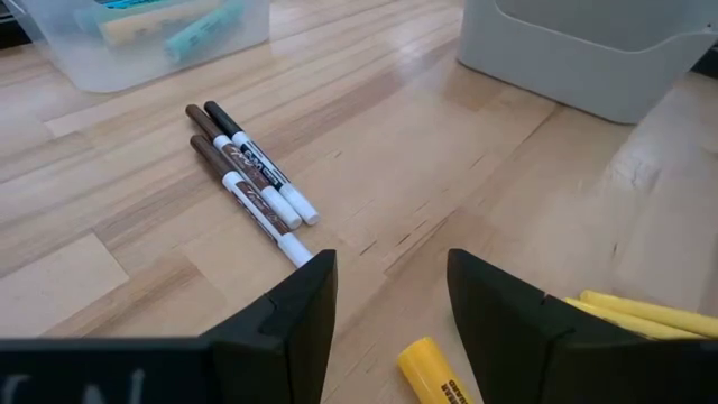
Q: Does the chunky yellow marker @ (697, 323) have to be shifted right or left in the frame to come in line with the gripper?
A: Left.
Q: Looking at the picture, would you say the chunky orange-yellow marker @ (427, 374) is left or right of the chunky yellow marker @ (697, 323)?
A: Left.
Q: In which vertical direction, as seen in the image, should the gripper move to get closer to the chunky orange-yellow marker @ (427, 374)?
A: Down.
